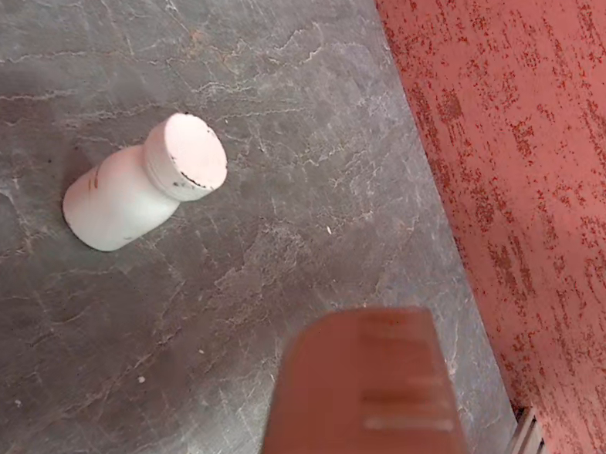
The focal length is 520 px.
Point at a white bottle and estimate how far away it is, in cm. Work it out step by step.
Position in the image: (123, 198)
Endpoints: (73, 230), (216, 137)
Span in pixels = √((216 − 73)² + (230 − 137)²) = 171 px
True span ≈ 7.7 cm
Depth = focal length × true span ÷ span in pixels = 520 × 7.7 ÷ 171 = 23.4 cm
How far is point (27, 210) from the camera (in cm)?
22.2
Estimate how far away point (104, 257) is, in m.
0.246
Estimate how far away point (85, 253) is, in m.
0.238
